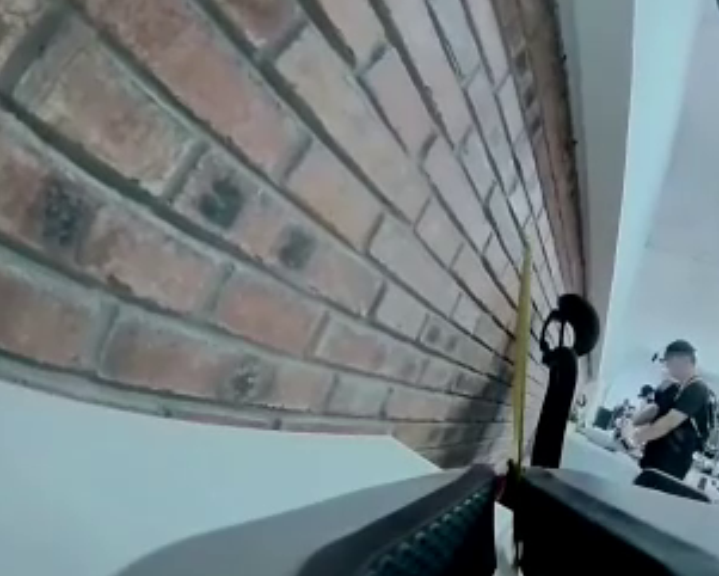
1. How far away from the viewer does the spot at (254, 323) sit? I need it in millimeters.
Somewhere near 323 mm.
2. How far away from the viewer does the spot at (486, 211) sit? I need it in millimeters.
Somewhere near 540 mm.
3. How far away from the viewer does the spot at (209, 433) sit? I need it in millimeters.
Somewhere near 313 mm.
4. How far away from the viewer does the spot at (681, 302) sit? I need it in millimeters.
Somewhere near 3467 mm.
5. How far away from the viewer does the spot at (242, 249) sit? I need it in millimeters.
Somewhere near 293 mm.
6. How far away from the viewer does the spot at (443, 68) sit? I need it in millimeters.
Somewhere near 364 mm.
